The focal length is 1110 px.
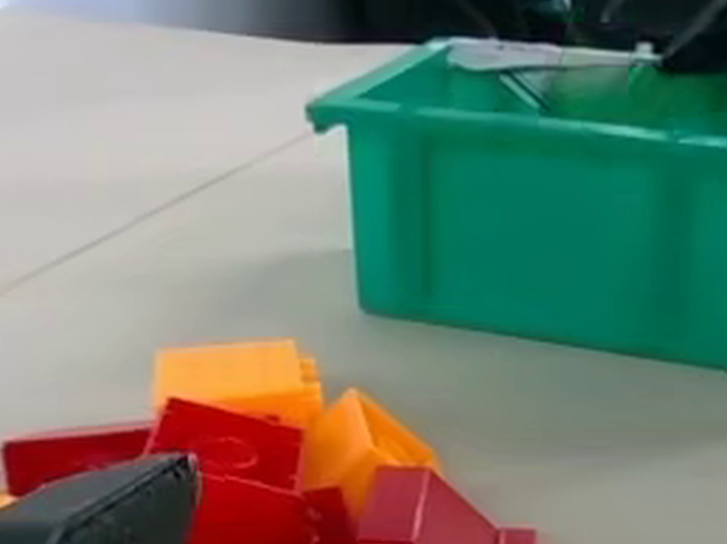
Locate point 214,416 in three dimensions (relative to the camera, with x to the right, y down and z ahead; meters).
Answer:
(-0.035, 0.035, 0.267)

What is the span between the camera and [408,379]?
0.37m

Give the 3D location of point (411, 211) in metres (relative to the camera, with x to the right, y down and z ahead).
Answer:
(0.018, -0.020, 0.397)

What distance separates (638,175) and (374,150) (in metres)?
0.09

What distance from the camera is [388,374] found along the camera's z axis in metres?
0.38

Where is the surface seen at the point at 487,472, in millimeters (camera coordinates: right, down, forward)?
(36, 58, 316)

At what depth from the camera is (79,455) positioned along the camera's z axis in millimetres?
273

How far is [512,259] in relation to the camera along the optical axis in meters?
0.39

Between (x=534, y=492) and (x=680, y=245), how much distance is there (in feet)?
0.34

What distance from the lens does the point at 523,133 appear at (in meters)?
0.36

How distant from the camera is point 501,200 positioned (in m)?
0.38

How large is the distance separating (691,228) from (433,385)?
99 mm

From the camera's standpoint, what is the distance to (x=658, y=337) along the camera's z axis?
0.38 m

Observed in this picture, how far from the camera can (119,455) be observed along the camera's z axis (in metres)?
0.28

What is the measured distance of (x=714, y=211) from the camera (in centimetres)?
34.7
